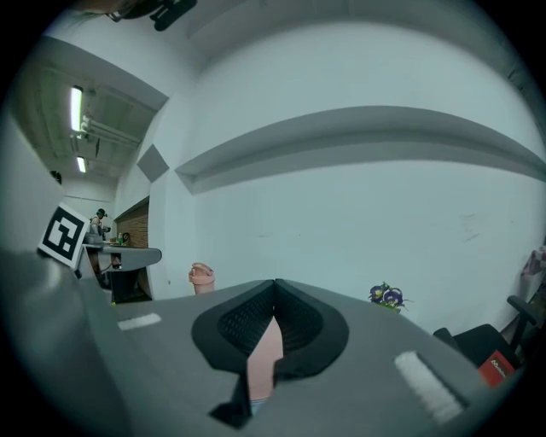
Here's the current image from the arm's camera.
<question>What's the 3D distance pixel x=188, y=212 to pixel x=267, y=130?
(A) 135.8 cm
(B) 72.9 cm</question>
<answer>B</answer>
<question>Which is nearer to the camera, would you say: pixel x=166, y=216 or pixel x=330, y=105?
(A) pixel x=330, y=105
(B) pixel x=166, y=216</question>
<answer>A</answer>
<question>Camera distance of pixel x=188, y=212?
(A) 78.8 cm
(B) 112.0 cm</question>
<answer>A</answer>
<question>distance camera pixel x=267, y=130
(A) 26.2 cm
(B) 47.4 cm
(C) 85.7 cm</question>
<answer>B</answer>
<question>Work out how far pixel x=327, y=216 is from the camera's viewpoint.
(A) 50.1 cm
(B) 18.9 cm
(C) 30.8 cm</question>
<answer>A</answer>
